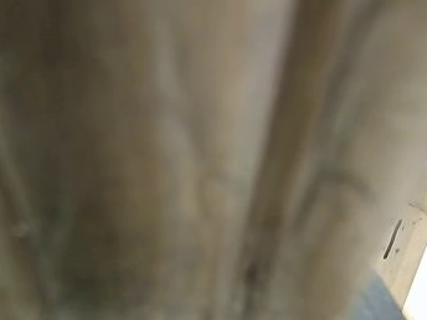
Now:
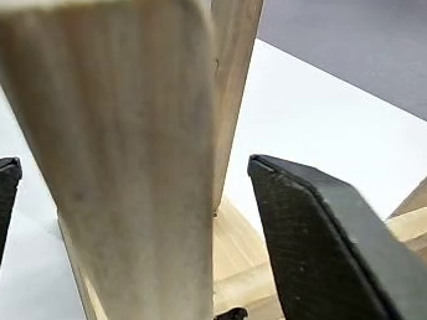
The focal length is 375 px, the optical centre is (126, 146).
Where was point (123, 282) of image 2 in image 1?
moved
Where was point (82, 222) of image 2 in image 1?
moved
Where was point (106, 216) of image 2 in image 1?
moved
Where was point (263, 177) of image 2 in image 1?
on the gripper
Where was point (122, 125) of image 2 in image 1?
moved
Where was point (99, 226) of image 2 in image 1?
moved
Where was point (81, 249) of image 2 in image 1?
moved
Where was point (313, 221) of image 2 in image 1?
on the gripper
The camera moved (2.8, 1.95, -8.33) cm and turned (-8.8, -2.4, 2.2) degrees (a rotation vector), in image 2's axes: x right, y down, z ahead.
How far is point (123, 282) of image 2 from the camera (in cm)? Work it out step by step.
Match in image 1: it moved, so can't triangulate
Estimated depth: about 9.4 cm
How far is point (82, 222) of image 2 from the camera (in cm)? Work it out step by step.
Match in image 1: it moved, so can't triangulate
Estimated depth: about 8.2 cm
